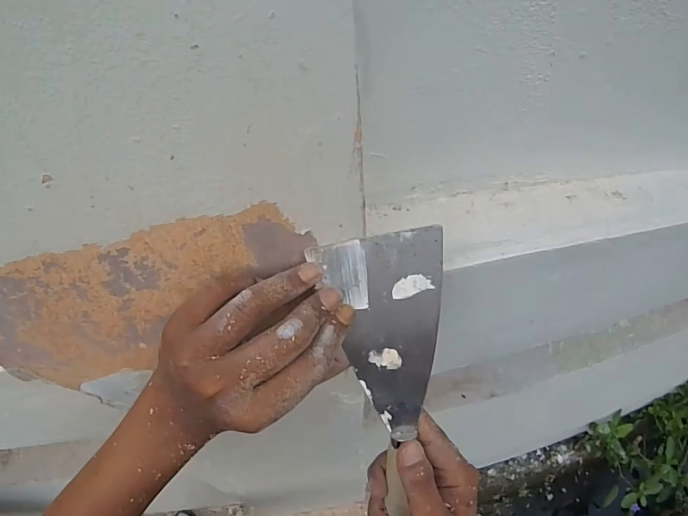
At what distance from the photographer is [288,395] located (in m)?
0.197

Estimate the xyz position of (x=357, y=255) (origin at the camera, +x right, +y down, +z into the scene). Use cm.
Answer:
(0.7, -0.1, 23.3)

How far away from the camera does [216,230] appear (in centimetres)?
20.6

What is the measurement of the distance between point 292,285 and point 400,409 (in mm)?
100

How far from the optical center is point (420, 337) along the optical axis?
0.799ft

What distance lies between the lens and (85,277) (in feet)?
0.676

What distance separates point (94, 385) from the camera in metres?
0.305

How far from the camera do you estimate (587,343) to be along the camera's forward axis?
30.49 inches

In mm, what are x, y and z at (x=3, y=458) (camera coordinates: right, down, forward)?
(-707, 399, 662)

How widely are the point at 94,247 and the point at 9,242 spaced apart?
0.150ft

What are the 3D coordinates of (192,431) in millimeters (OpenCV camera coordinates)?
(-88, 100, 236)

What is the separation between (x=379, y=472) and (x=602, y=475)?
6.312ft

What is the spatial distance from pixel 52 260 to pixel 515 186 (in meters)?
0.303

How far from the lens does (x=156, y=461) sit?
23.0 cm

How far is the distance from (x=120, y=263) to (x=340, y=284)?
114 mm

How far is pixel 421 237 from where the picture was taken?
23.3cm

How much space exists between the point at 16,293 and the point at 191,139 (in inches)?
5.52

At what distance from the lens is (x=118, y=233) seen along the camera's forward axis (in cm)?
19.1
